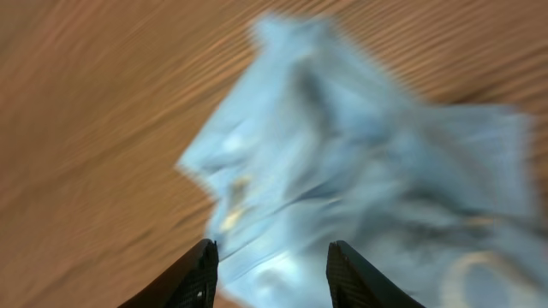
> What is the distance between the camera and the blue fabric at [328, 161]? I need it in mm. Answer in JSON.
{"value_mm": 201}
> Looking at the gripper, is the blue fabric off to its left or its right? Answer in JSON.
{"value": "right"}
